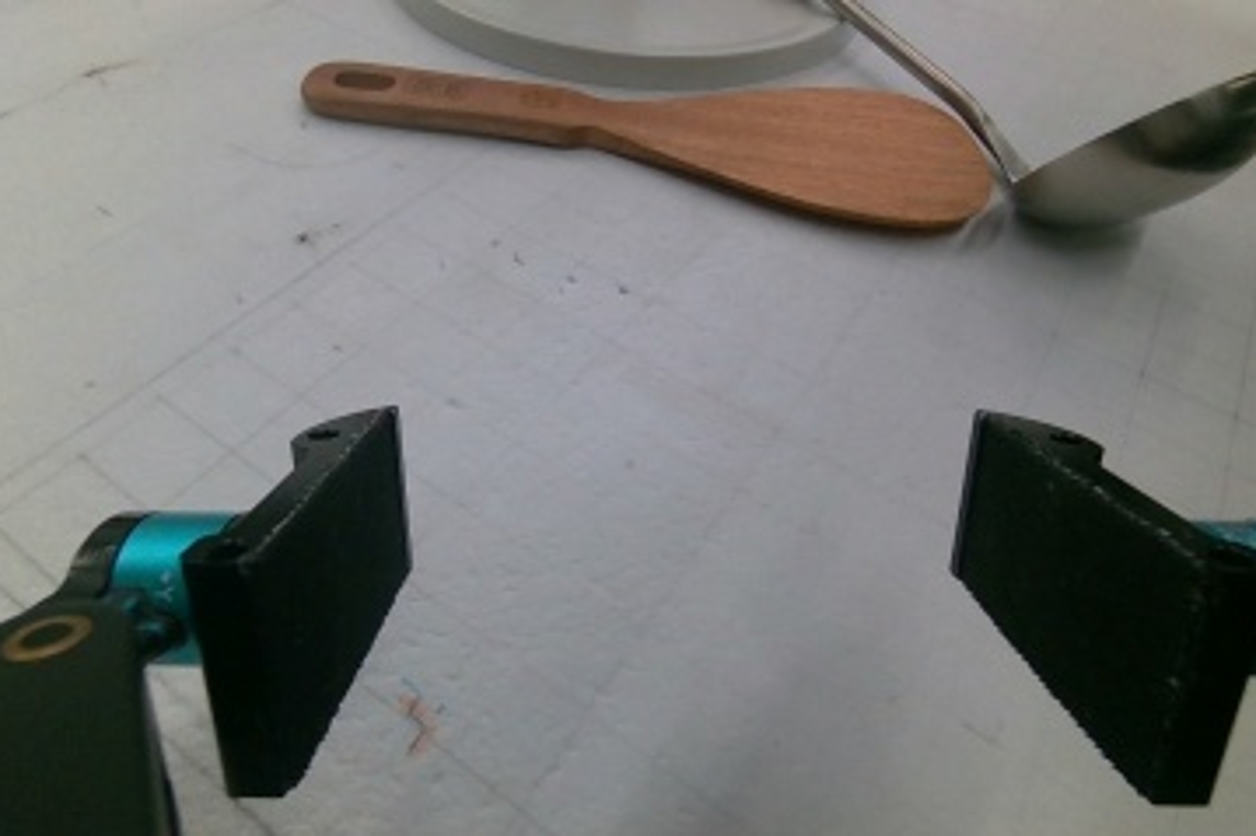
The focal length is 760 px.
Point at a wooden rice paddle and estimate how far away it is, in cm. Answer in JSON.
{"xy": [858, 155], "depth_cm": 24.4}
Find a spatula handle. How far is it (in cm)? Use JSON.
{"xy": [383, 96], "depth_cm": 24.2}
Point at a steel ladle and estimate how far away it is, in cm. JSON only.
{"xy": [1163, 159], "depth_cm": 19.8}
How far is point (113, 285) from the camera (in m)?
0.19
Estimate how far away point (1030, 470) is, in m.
0.09
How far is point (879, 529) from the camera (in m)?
0.17
